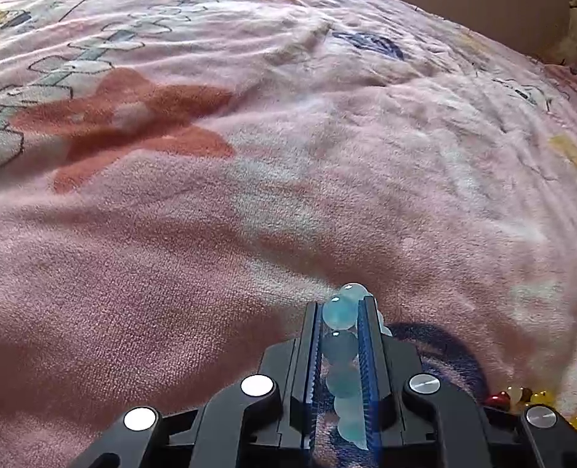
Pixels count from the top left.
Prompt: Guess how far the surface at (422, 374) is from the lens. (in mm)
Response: 79mm

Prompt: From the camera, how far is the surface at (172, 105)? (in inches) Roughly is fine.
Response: 10in

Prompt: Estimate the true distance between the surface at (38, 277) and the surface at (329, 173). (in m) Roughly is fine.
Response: 0.18m

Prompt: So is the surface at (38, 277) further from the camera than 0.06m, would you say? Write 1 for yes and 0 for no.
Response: 1

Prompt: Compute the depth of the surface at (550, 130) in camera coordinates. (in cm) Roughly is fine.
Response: 49cm

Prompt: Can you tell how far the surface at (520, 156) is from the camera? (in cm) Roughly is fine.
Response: 37cm

